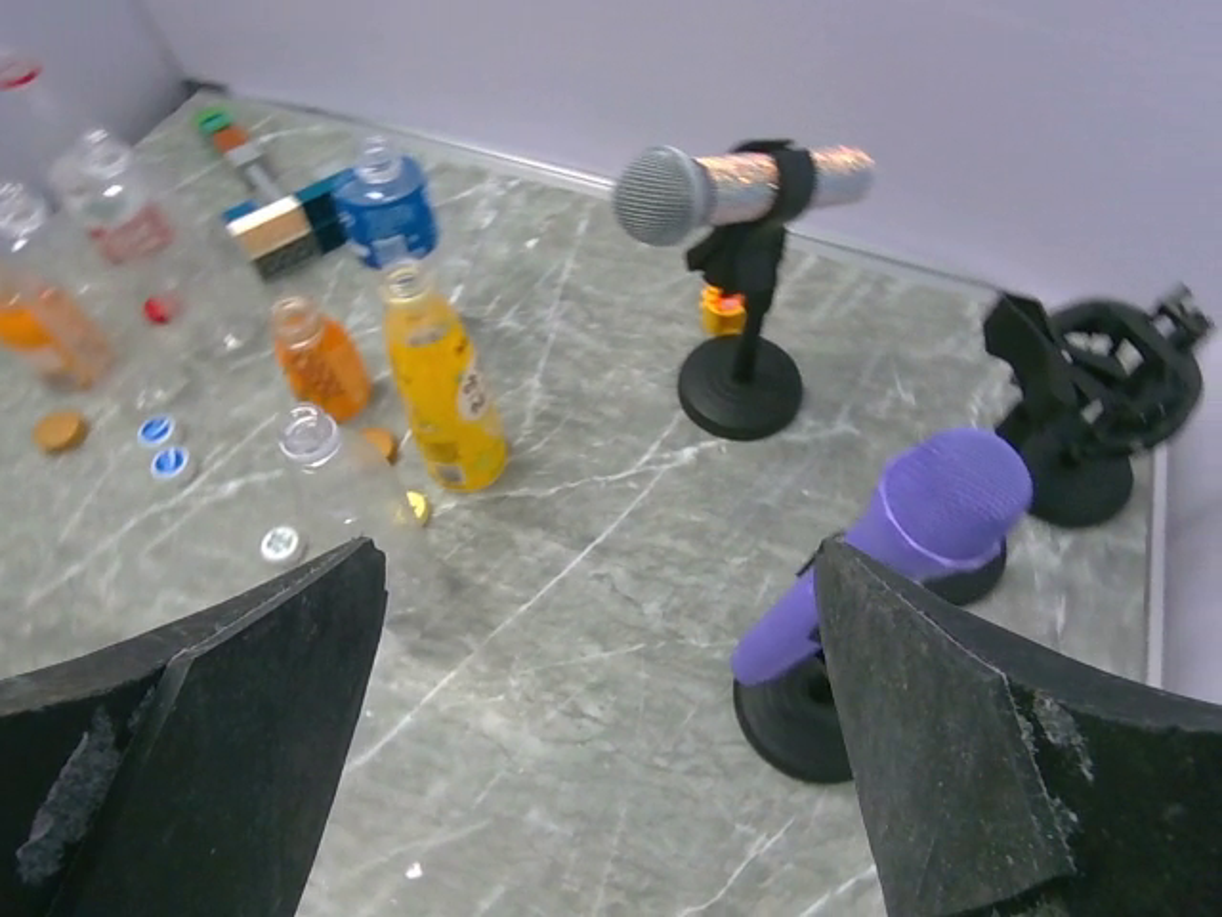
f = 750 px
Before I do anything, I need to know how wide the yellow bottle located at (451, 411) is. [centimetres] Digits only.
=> 6
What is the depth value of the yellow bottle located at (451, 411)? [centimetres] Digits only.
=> 52
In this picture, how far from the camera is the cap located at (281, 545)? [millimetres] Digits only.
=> 594
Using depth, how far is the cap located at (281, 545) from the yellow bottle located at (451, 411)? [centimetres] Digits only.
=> 20
